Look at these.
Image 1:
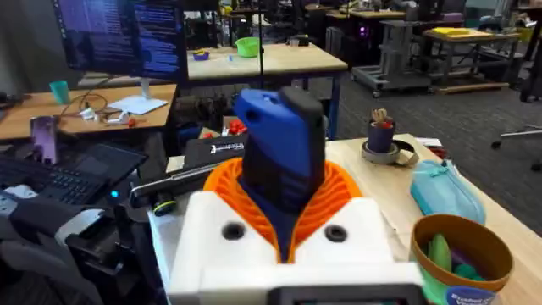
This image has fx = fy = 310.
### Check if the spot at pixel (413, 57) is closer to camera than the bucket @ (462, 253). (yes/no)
no

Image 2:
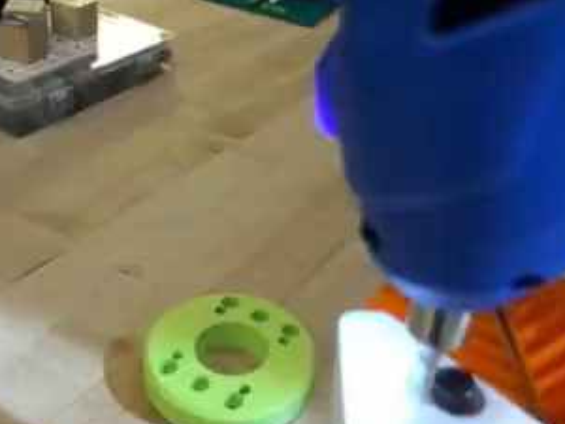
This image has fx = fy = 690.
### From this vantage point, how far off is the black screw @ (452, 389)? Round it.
0.1 metres

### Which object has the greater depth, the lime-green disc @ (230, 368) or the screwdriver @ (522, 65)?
the lime-green disc

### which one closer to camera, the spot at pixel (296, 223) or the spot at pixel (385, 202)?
the spot at pixel (385, 202)

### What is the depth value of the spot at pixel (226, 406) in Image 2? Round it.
0.3 metres

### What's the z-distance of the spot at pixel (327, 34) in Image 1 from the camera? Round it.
4.4 metres

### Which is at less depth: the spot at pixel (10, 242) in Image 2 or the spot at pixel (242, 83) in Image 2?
the spot at pixel (10, 242) in Image 2

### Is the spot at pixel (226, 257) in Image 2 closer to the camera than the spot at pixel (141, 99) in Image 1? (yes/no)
yes

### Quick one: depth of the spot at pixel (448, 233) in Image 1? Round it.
0.5 metres

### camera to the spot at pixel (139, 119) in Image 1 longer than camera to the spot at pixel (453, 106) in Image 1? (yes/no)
no

